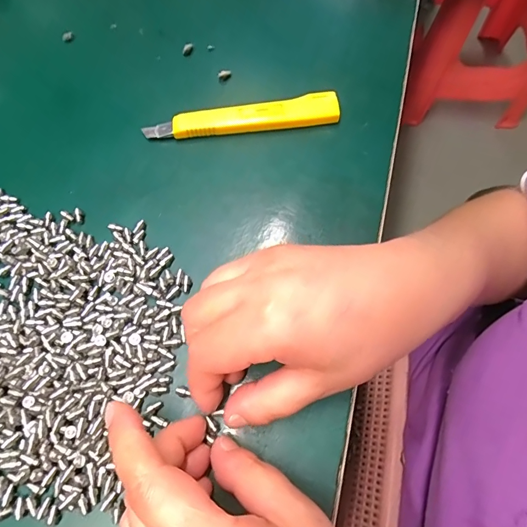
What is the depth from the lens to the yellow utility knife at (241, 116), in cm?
27.2
